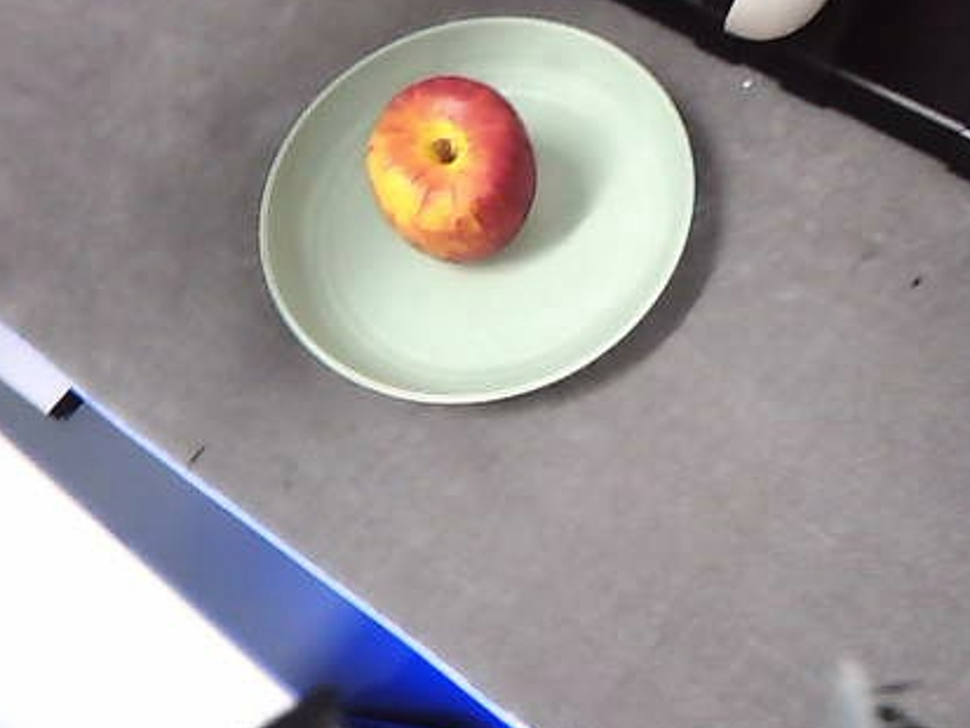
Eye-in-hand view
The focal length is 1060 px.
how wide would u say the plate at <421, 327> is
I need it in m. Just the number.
0.197
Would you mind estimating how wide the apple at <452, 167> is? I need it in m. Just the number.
0.073
